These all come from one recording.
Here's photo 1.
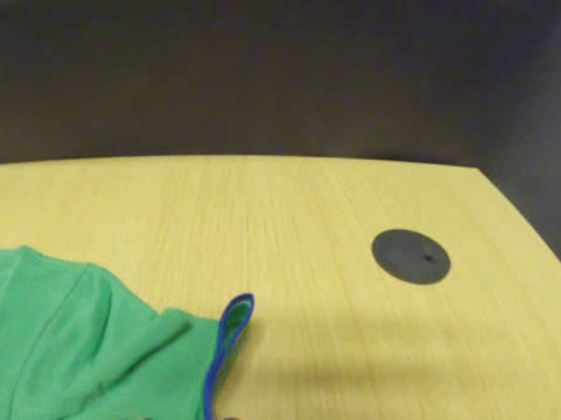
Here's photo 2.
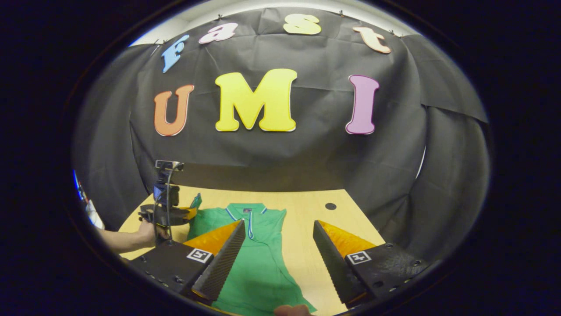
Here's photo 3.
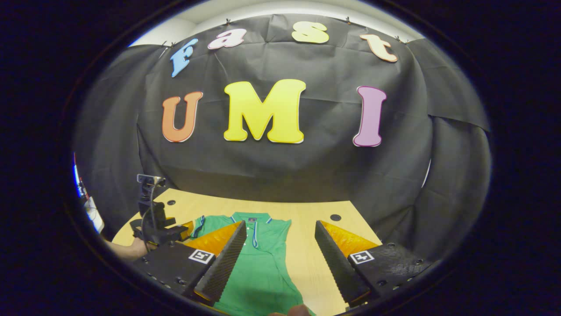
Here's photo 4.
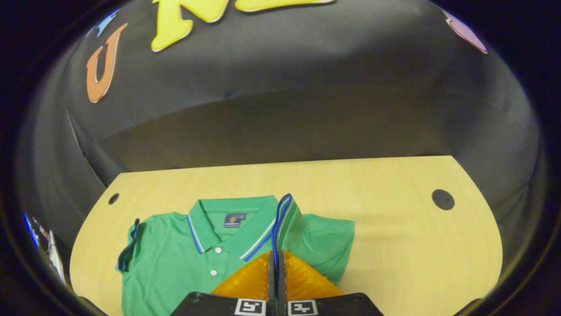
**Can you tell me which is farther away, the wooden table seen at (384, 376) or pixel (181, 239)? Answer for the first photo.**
pixel (181, 239)

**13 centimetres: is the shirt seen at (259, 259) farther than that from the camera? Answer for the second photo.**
yes

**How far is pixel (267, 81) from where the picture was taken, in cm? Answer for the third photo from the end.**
48.4 centimetres

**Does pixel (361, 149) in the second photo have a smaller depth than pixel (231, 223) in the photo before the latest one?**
no

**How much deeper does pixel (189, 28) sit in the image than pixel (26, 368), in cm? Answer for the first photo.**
10.6 centimetres

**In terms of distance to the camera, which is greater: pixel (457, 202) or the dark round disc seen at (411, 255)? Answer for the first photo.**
pixel (457, 202)

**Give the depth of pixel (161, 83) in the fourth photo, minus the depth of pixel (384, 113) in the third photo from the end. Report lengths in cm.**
-23.1 centimetres

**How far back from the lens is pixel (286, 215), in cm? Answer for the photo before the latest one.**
59.7 centimetres

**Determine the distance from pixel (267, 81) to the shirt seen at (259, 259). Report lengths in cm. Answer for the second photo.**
72.2 centimetres

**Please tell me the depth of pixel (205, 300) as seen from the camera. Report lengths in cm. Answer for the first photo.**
19.1 centimetres

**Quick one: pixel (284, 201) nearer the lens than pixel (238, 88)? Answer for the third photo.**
no

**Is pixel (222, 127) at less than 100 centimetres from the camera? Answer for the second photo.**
yes

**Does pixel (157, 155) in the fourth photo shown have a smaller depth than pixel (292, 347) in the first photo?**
no

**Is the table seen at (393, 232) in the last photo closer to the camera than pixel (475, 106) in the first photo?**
yes

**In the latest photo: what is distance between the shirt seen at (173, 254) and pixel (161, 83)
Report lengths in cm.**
34.7 centimetres

